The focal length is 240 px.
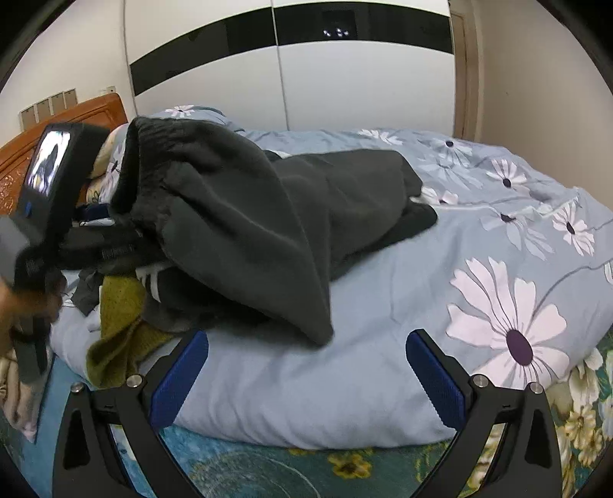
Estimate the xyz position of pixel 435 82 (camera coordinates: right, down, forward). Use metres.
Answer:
(0.687, -0.967, 0.830)

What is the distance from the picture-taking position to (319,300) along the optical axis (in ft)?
0.680

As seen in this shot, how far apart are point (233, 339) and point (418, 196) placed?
1.340 ft

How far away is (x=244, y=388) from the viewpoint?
18.0 centimetres

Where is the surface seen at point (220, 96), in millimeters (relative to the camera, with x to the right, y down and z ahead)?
(-465, -913, 981)

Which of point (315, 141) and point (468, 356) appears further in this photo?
point (315, 141)

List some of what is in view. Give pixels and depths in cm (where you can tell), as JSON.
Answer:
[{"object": "black band", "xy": [300, 24]}, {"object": "blue floral duvet", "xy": [402, 313], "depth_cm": 21.8}, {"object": "teal floral sheet", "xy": [267, 471]}, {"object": "dark grey fleece garment", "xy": [245, 214]}, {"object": "mustard-yellow knit", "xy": [118, 326]}]

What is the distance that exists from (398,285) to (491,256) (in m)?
0.157

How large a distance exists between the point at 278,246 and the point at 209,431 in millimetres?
180

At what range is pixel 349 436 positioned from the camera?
149 millimetres

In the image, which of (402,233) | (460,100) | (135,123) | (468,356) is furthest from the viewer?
(460,100)

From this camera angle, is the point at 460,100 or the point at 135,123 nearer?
the point at 135,123

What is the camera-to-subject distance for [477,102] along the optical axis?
4.632 ft

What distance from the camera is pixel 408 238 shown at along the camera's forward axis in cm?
31.4

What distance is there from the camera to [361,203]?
307 mm

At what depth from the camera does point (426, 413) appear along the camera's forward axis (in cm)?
14.9

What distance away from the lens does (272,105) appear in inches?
40.10

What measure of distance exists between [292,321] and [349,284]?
95 mm
